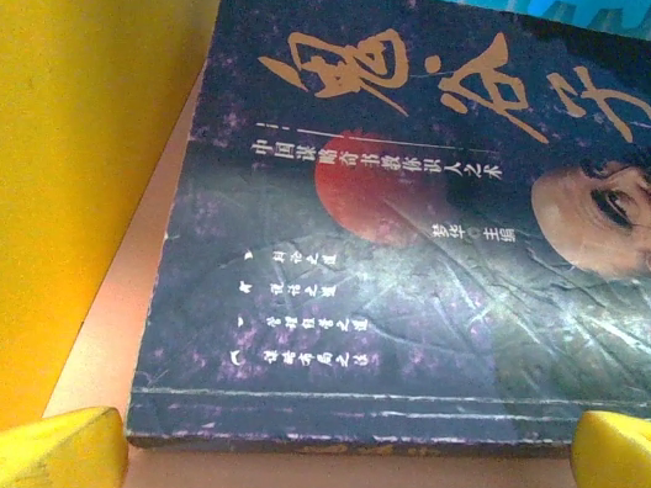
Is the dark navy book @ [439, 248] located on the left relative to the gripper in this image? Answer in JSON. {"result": false}
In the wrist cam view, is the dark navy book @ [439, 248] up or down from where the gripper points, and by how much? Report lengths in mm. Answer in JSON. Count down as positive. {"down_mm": -20}
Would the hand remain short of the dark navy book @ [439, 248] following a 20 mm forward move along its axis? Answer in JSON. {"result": true}
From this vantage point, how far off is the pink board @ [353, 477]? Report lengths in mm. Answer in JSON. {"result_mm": 102}
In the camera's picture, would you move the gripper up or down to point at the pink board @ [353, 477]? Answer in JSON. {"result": "down"}
